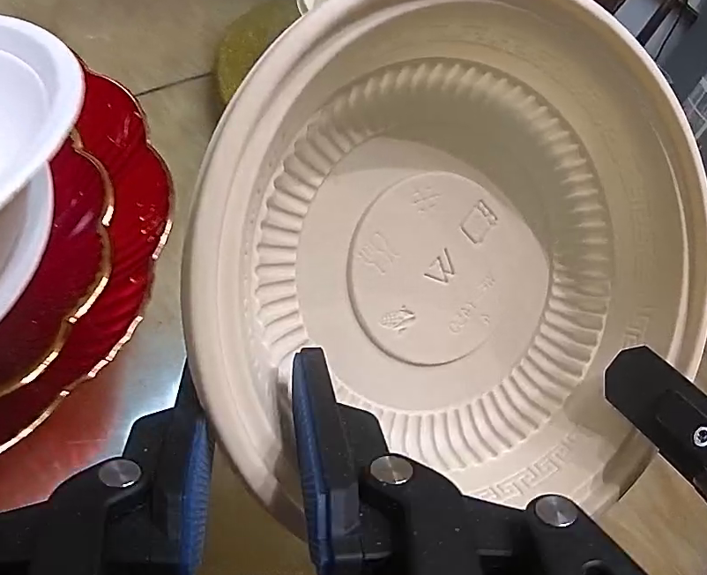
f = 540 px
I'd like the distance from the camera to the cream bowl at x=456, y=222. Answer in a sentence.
Along the camera's viewing axis, the cream bowl at x=456, y=222 is 6.2in out.
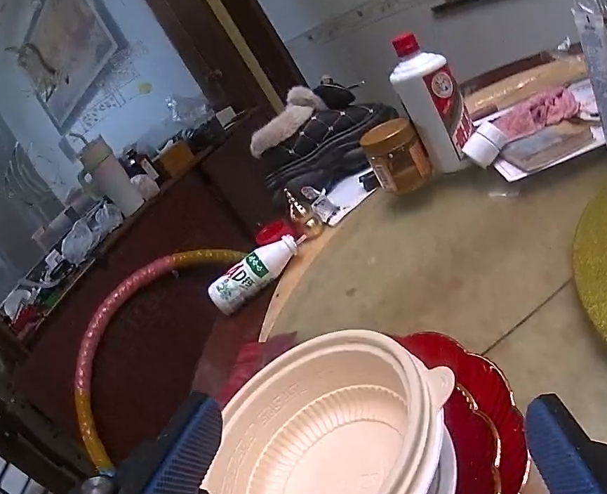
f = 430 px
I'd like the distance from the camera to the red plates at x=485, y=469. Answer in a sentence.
Along the camera's viewing axis, the red plates at x=485, y=469 is 7.5in out.
